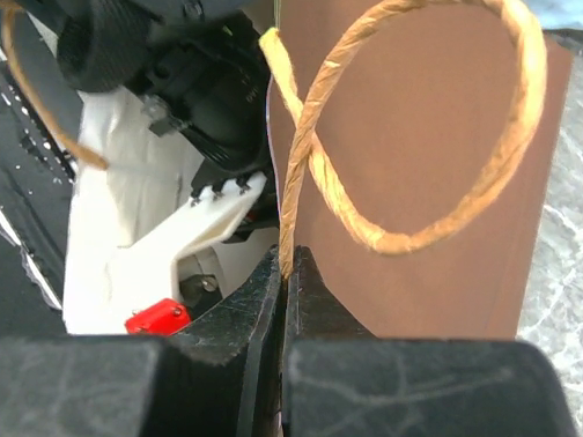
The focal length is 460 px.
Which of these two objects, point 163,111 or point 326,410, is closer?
point 326,410

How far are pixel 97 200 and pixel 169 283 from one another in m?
0.061

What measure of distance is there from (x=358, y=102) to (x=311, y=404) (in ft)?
0.661

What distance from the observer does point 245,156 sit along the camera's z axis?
19.7 cm

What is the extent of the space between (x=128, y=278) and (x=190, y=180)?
0.065m

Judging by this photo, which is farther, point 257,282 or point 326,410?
point 257,282

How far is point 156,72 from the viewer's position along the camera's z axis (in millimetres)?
177

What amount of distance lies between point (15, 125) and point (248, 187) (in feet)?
1.032

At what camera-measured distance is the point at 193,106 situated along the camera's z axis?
18.6 cm

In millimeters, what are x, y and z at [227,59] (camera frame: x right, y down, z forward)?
(-25, -63, 179)

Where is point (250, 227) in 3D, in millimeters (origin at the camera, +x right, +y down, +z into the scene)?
(-19, 4, 209)

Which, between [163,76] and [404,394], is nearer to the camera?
[404,394]

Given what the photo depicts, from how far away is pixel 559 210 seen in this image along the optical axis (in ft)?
1.411

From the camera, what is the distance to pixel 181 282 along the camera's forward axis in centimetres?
17.7

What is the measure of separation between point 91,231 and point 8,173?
250mm

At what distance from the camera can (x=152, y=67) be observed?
0.174 meters

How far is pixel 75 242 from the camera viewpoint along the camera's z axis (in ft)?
0.672

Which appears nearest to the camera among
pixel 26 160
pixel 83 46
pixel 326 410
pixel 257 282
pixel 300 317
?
pixel 326 410

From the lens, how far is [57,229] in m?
0.392

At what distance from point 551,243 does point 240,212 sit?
0.361 m

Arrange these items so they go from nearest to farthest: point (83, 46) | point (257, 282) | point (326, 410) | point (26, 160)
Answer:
point (326, 410) < point (257, 282) < point (83, 46) < point (26, 160)

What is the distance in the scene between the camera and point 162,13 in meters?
0.104

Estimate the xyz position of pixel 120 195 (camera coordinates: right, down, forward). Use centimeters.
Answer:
(-7.6, -1.0, 20.5)
